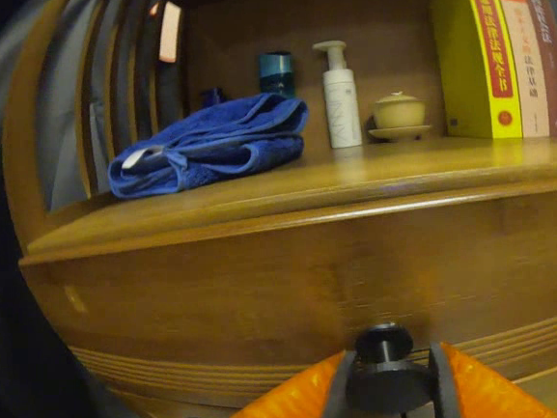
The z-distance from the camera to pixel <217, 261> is 6.1 in.
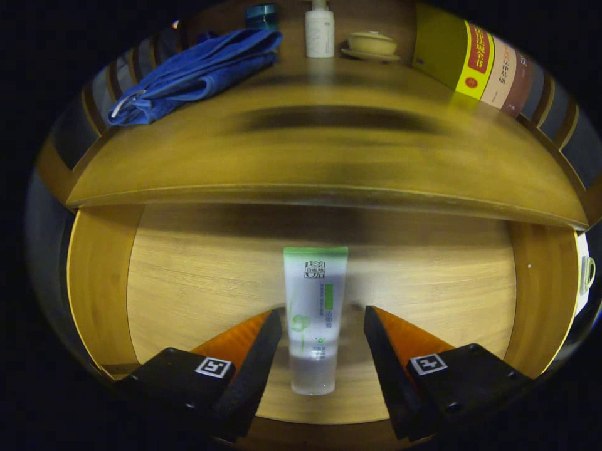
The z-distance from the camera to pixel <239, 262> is 6.6 in.
